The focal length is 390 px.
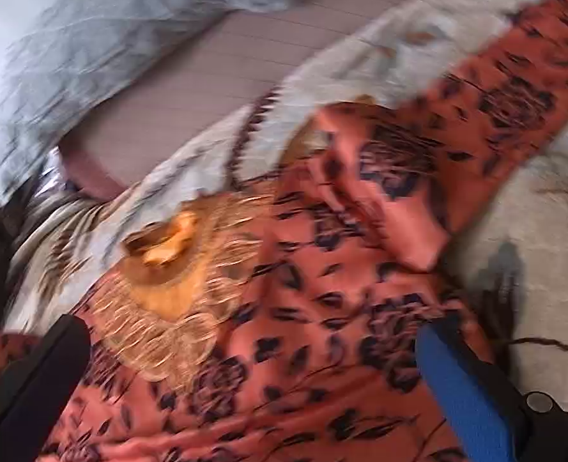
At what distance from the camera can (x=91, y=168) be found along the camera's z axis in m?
0.653

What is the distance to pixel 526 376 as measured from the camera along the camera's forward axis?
0.625 ft

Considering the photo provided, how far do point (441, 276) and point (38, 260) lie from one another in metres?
0.693

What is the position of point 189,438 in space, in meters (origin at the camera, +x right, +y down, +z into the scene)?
(-0.072, 0.168, 0.278)

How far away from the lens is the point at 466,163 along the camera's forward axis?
0.926 ft

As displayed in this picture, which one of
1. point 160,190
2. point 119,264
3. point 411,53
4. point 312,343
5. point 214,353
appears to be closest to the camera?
point 312,343

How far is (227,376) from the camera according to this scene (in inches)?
11.81

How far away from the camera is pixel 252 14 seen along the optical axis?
513 millimetres

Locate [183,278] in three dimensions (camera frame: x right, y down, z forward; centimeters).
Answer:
(-10.4, 5.1, 40.1)

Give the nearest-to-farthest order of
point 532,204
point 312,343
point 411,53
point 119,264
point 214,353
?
point 532,204 → point 312,343 → point 214,353 → point 411,53 → point 119,264

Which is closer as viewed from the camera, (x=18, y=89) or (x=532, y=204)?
(x=532, y=204)

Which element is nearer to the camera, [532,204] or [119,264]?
[532,204]

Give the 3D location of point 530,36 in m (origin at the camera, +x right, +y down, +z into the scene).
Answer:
(0.265, -0.195, 0.315)

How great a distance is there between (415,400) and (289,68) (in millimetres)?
510

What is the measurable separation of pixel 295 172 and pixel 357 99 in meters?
0.120

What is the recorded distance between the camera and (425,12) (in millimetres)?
458

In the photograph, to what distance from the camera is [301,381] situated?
266mm

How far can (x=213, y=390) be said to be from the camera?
29.8 cm

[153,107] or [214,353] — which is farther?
[153,107]

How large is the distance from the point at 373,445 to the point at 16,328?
2.069 feet

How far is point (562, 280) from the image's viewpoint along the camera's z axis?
20.1cm

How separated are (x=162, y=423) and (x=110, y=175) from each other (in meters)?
0.496

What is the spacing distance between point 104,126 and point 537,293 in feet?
2.108
